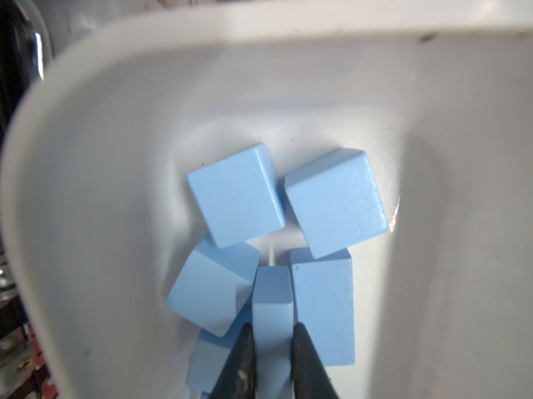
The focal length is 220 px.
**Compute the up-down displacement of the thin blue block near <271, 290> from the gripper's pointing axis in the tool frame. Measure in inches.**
Up by 0.9 inches.

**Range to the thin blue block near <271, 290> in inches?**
3.4 inches.

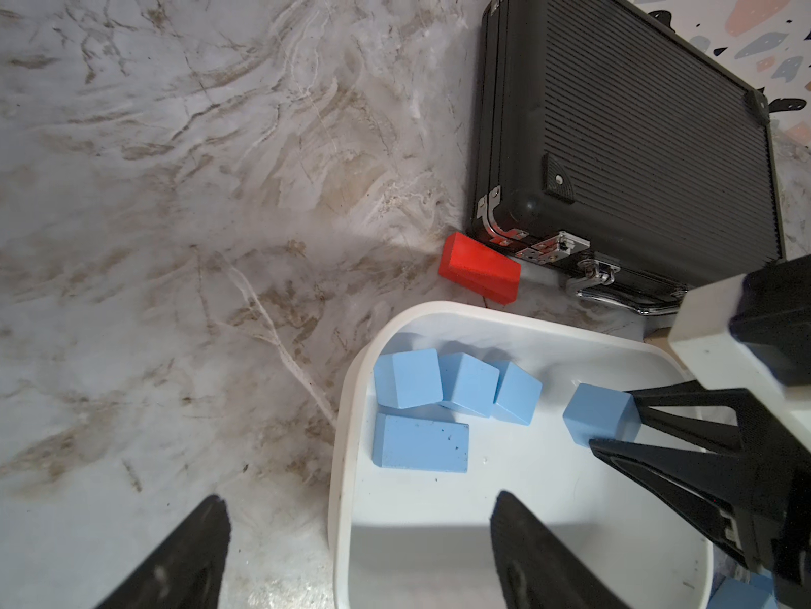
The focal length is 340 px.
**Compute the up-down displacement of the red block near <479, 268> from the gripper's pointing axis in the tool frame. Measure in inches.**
Up by 0.2 inches.

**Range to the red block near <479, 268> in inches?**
9.6 inches.

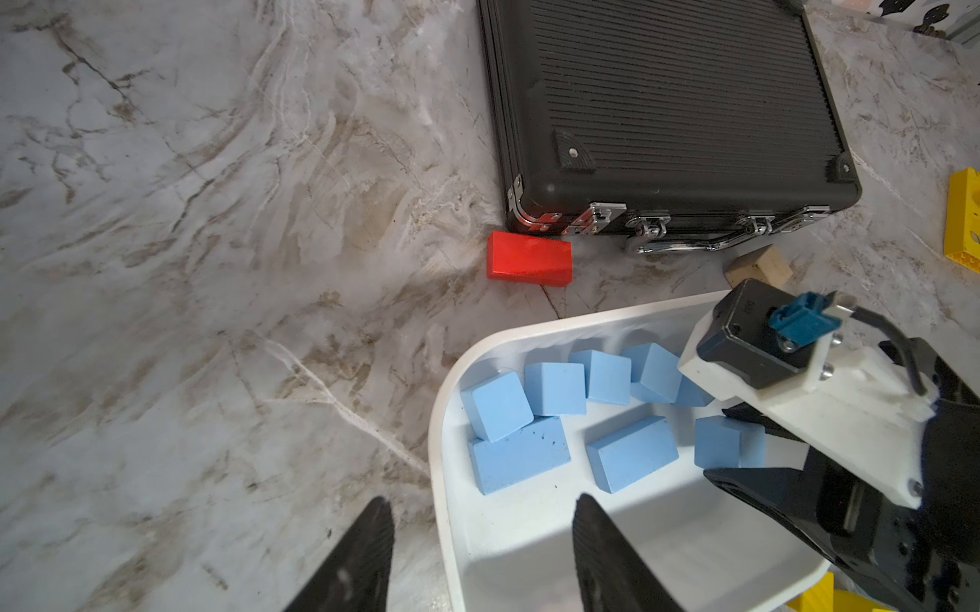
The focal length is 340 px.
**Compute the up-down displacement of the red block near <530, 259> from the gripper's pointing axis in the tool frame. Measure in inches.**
Up by 0.5 inches.

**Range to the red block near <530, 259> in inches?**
9.4 inches.

